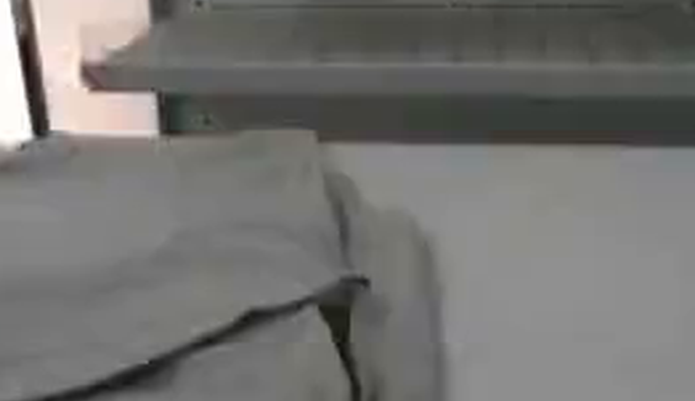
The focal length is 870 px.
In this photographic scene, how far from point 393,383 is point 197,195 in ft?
0.665

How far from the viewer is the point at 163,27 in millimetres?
1347

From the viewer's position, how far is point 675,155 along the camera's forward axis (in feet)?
1.743

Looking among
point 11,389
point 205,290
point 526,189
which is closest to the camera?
point 11,389

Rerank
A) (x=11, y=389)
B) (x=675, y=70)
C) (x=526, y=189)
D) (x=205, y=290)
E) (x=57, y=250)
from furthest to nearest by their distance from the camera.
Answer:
(x=675, y=70) > (x=526, y=189) > (x=57, y=250) > (x=205, y=290) > (x=11, y=389)

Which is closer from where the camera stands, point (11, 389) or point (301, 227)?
point (11, 389)

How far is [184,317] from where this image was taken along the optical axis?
33.2 centimetres

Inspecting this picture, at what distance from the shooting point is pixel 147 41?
4.162ft

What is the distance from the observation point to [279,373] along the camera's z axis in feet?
0.980

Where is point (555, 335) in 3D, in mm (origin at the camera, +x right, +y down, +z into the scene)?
(80, 52, 328)

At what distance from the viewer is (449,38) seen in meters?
1.211

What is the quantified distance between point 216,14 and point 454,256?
1.100 meters

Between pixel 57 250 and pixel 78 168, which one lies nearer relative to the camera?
pixel 57 250

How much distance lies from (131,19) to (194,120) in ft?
1.165

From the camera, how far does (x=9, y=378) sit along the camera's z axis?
29.5cm

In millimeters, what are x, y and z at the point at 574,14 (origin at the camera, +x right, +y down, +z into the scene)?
(348, -283, 1335)

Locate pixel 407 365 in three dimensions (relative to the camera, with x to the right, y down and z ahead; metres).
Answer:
(0.021, 0.058, 0.304)

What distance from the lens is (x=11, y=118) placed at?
6.123ft

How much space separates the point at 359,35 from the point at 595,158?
761mm

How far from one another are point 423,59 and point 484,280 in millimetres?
767

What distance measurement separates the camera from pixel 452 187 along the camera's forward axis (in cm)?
48.3

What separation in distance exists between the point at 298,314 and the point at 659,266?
16.6 cm

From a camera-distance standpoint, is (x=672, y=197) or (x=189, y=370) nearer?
(x=189, y=370)
